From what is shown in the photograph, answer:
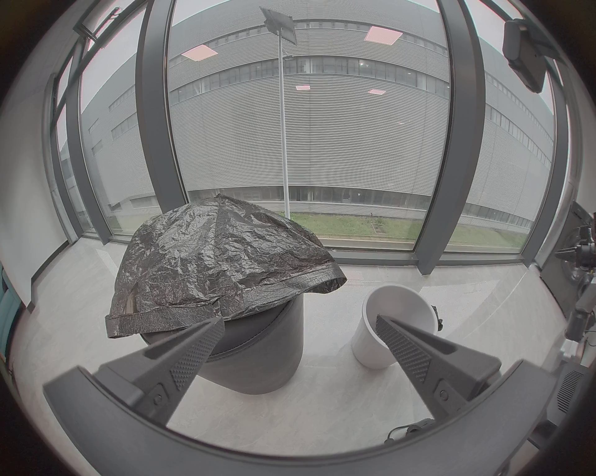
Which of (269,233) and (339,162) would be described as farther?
(339,162)

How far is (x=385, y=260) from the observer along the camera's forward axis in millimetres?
837

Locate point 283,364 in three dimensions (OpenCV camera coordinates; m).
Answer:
(-0.029, 0.252, 0.270)

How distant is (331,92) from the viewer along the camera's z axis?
1.616ft

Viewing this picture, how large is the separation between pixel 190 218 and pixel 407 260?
101.3 cm

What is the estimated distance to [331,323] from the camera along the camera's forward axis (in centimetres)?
59.2

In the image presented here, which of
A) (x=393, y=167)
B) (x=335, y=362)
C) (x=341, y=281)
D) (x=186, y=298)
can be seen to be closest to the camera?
(x=186, y=298)

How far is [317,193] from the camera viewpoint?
2.436ft

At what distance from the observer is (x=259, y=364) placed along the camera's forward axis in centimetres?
19.9

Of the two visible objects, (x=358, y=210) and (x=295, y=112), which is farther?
(x=358, y=210)

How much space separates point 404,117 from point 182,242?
2.845 feet

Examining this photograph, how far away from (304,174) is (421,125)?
0.585m

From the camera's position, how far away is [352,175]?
68.2 centimetres

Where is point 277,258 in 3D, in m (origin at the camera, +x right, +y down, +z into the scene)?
(-0.026, 0.025, 0.202)

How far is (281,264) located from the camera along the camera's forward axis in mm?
200

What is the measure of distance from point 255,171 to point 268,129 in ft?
0.652

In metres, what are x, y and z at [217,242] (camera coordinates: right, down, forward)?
(-0.116, 0.005, 0.216)

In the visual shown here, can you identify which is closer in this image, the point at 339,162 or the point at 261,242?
the point at 261,242

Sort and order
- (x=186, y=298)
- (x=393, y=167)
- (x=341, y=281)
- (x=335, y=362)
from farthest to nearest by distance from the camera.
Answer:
(x=393, y=167)
(x=335, y=362)
(x=341, y=281)
(x=186, y=298)

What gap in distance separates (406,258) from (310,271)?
88.1cm

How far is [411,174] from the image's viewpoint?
2.092 ft

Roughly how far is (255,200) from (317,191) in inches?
12.08

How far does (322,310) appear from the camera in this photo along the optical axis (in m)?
0.645
